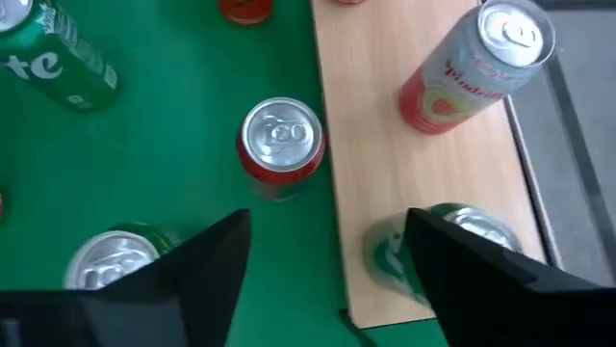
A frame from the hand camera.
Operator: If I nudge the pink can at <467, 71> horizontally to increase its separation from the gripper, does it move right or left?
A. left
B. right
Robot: B
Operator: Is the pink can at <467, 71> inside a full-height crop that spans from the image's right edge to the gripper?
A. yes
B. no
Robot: A
